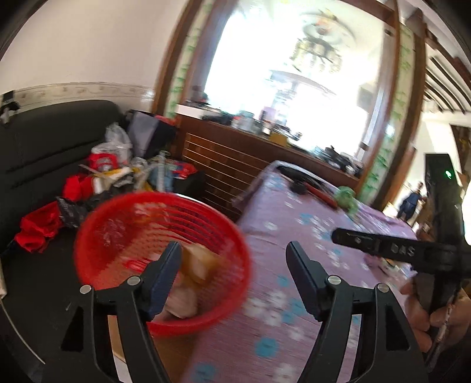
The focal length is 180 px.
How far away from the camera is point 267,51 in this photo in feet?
3.004

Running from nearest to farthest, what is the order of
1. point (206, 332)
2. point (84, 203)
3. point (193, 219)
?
point (206, 332) → point (193, 219) → point (84, 203)

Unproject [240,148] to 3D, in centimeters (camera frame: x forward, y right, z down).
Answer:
(99.2, 3.5, -27.0)

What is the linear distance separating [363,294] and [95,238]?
25.0 centimetres

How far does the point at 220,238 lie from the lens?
260 mm

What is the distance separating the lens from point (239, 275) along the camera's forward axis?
19.8 centimetres

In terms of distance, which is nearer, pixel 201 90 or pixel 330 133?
pixel 330 133

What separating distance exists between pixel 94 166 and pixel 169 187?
0.408 metres

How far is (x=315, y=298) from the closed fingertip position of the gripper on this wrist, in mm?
75

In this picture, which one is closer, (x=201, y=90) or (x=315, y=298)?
(x=315, y=298)

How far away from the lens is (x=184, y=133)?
111.3 cm

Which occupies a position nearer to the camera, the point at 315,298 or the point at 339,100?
the point at 315,298

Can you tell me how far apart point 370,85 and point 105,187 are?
1.624 meters

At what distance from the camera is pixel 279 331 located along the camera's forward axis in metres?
0.156

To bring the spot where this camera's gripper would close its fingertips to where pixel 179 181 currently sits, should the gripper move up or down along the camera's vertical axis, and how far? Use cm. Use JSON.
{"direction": "up", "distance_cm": 11.0}

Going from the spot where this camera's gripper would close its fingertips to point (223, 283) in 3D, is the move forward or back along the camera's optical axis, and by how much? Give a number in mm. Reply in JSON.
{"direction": "forward", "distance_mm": 81}

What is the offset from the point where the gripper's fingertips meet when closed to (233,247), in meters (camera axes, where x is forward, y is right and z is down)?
(0.108, 0.000, 0.034)

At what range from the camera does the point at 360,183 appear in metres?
0.882

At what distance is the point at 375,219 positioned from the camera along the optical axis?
61.3 centimetres

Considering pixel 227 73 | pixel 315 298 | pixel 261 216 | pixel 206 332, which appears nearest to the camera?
pixel 315 298

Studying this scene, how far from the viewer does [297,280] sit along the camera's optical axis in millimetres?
89

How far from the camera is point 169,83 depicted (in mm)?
1123

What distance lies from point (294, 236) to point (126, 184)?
21.81 inches

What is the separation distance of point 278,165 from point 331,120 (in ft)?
1.988

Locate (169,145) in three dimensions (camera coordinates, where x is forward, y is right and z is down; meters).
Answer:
(1.158, -0.447, -0.345)

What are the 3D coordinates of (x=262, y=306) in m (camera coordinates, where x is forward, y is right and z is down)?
(0.185, 0.034, 0.130)

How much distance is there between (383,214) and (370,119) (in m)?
0.653
